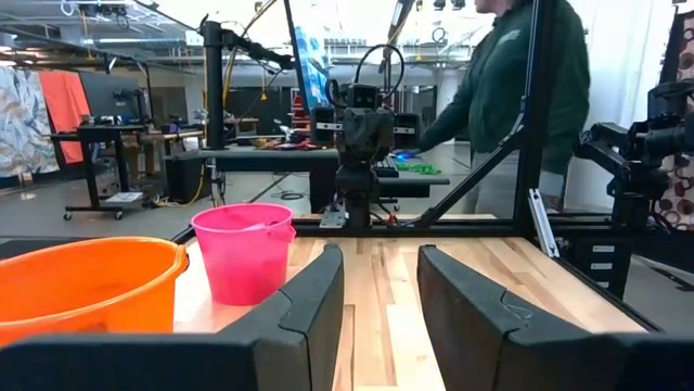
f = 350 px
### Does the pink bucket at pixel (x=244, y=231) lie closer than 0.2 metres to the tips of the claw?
No.

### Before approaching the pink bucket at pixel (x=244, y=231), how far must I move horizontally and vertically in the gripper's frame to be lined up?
Left: 0.148 metres; down: 0.139 metres.

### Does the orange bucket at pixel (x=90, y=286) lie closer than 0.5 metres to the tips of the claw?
Yes.

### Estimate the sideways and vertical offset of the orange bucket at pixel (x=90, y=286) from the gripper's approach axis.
Left: 0.278 metres; down: 0.151 metres.

